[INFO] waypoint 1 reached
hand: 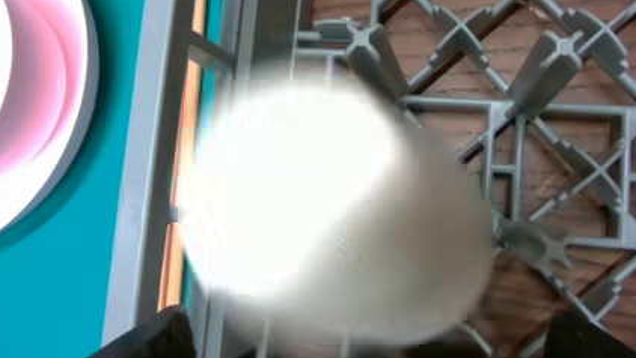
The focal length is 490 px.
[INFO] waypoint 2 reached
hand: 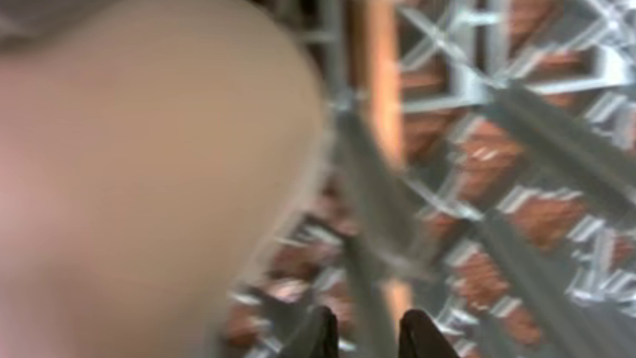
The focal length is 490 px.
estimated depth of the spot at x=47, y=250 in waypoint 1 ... 260 mm
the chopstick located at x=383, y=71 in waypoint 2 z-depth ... 137 mm
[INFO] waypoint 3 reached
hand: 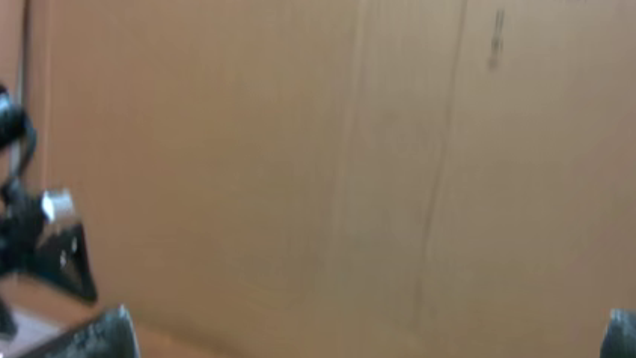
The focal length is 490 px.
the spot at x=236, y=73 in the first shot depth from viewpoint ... 176 mm
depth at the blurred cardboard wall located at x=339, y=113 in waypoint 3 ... 718 mm
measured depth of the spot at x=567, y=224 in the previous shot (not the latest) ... 192 mm
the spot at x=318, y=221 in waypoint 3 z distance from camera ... 757 mm
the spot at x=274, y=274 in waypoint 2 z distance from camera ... 192 mm
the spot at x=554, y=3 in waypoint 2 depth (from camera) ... 144 mm
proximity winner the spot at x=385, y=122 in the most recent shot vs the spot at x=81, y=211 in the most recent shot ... the spot at x=385, y=122 in the most recent shot
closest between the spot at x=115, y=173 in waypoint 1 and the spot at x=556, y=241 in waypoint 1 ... the spot at x=556, y=241 in waypoint 1
